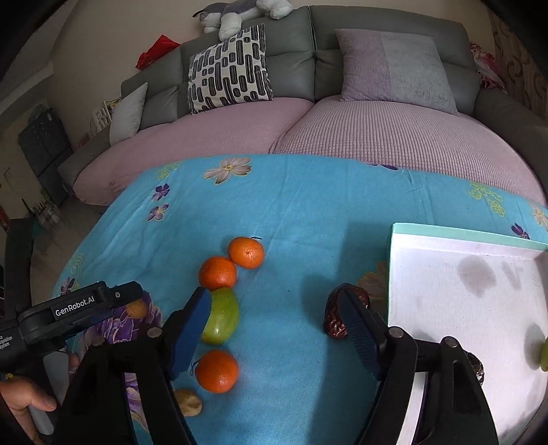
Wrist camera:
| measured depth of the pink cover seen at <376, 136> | 33.7cm |
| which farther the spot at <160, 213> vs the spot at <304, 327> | The spot at <160, 213> |
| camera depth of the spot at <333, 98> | 60.9cm |
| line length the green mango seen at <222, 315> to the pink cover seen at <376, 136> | 39.5cm |
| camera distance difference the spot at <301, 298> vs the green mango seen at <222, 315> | 2.4cm |
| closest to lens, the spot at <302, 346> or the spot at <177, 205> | The spot at <302, 346> |
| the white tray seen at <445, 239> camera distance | 15.6cm |
